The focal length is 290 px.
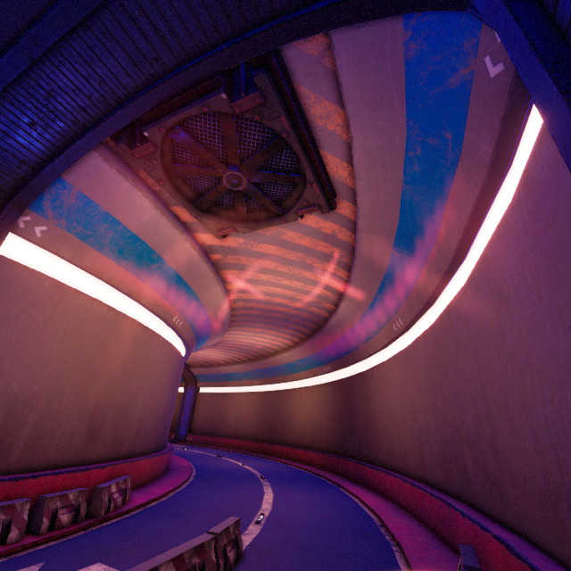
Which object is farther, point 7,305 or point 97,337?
point 97,337

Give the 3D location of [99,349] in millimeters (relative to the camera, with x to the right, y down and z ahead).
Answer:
(-8078, 2770, 12398)

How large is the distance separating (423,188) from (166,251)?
11310mm

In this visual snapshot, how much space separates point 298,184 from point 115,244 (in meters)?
8.20

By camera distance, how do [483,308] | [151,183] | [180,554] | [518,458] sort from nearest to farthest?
[180,554], [518,458], [483,308], [151,183]

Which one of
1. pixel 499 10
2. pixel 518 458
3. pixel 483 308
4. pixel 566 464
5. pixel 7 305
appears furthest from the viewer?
pixel 7 305

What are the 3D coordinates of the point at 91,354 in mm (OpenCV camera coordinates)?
(-8151, 2904, 11992)

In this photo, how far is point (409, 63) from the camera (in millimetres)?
6059

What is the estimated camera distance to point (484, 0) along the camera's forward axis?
151 inches

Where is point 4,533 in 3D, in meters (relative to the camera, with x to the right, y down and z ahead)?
(-7.30, 6.44, 7.40)

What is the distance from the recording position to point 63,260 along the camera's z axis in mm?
11203

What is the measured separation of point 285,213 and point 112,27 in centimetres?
719

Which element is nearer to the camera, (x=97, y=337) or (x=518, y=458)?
(x=518, y=458)

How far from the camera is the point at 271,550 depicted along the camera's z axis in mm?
8523

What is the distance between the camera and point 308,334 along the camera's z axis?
1102 inches

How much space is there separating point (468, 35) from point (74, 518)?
15.9m

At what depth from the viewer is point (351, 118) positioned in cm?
784

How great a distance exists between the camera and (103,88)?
26.1 ft

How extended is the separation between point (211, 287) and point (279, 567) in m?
13.4

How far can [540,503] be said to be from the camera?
18.6ft

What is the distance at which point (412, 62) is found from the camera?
5.99 m

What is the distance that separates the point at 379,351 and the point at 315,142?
1587cm

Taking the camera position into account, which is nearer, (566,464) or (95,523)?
(566,464)
